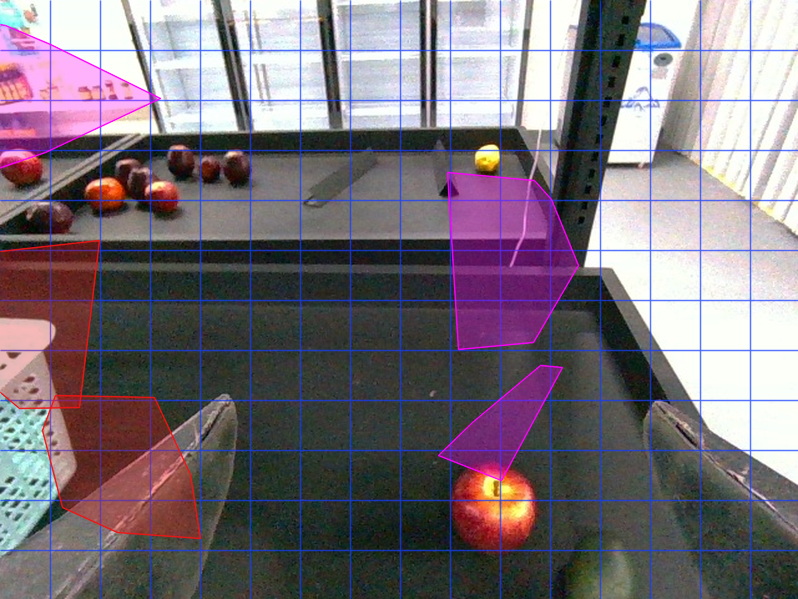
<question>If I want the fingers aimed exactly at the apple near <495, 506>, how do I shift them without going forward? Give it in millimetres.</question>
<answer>Go 82 millimeters to the right and 328 millimeters down.</answer>
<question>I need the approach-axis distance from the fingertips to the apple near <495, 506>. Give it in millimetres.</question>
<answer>About 233 millimeters along the axis.</answer>
